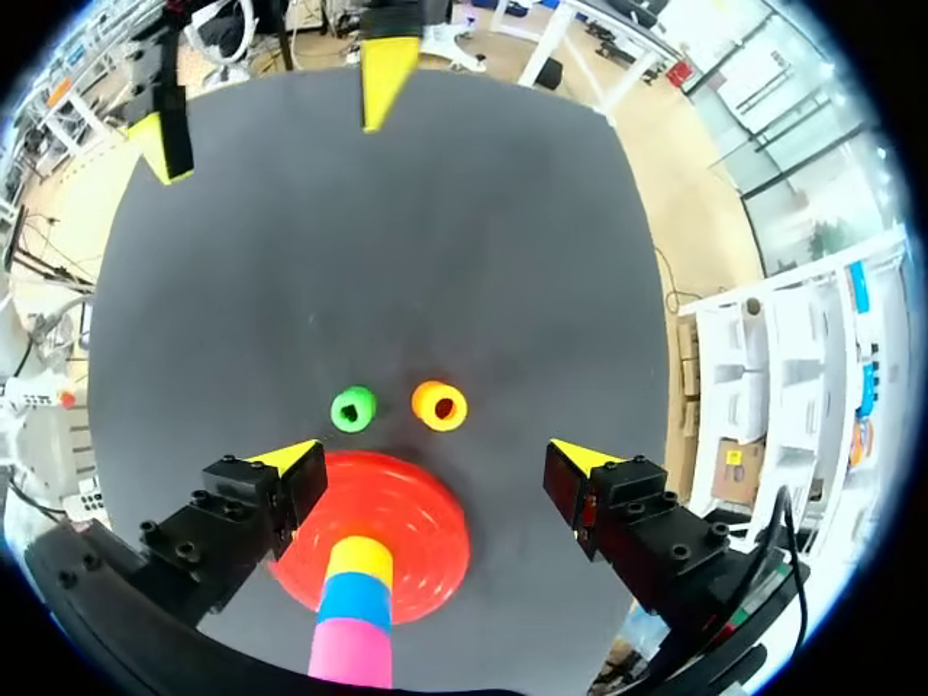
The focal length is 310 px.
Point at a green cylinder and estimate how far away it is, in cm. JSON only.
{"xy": [355, 405], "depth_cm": 17.3}
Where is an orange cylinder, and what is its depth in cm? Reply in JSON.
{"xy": [440, 405], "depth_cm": 19.0}
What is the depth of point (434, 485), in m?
0.213
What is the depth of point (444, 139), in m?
0.266
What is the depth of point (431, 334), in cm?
23.8
